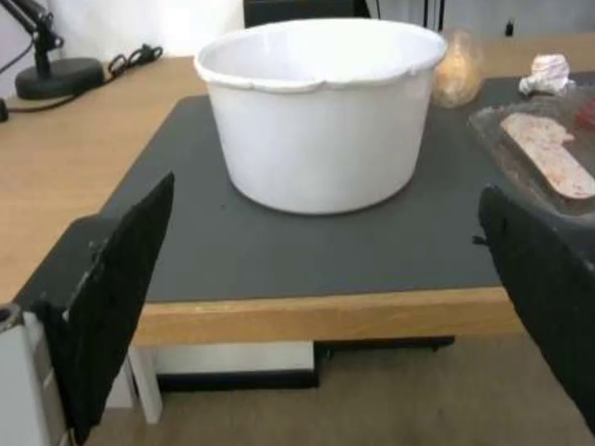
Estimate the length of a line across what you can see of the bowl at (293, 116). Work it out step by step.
Actual span ≈ 18.1 cm
Edge pixels: (214, 116), (425, 116)
Span in the image = 425 − 214 = 211 px
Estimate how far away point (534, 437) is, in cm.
105.6
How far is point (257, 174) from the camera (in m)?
0.341
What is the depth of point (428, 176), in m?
0.382
